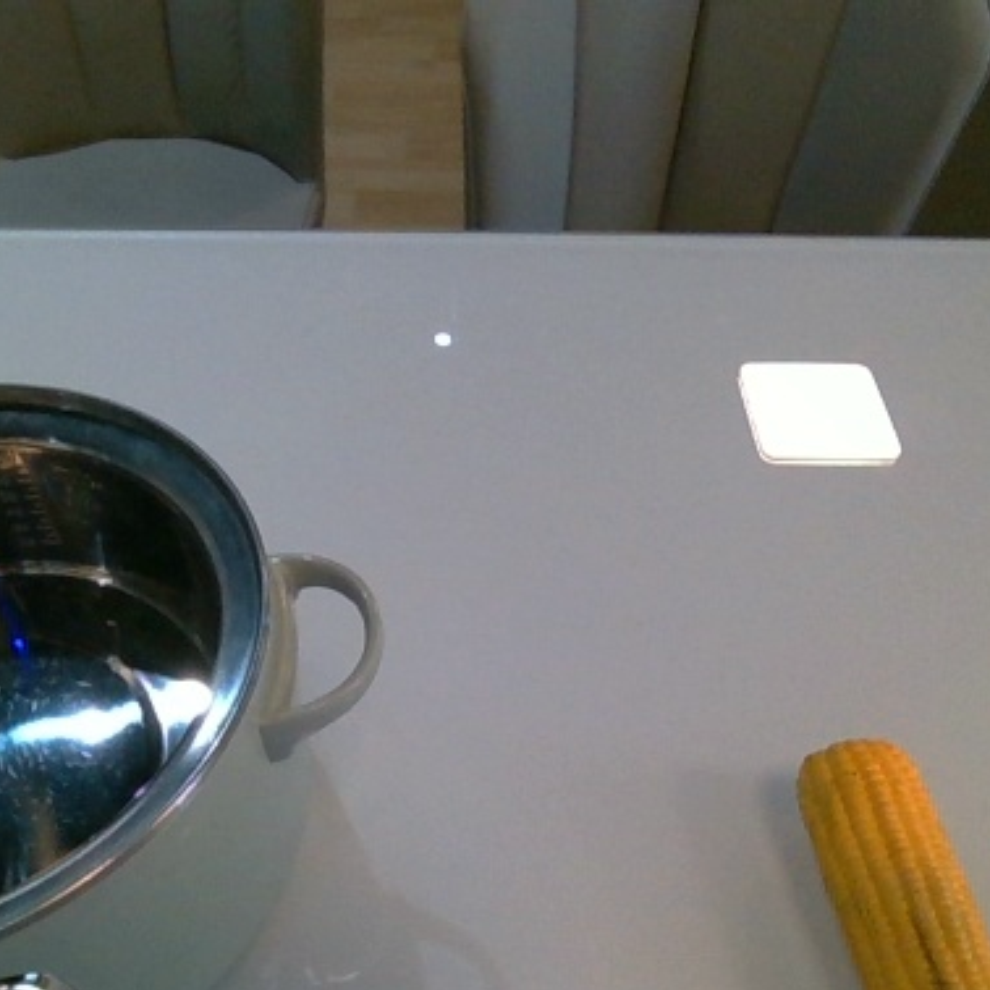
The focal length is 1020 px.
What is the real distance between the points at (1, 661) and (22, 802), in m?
0.066
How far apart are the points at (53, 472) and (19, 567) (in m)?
0.056
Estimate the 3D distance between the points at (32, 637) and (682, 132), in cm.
99.1
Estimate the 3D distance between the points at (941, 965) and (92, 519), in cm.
35.8
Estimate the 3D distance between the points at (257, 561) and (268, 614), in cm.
2.5
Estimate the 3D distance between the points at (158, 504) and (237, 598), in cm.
6.2
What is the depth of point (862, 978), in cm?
38.0
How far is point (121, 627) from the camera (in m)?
0.450
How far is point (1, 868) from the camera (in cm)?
38.1
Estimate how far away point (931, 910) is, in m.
0.371
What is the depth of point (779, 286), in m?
1.090
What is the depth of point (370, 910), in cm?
43.1
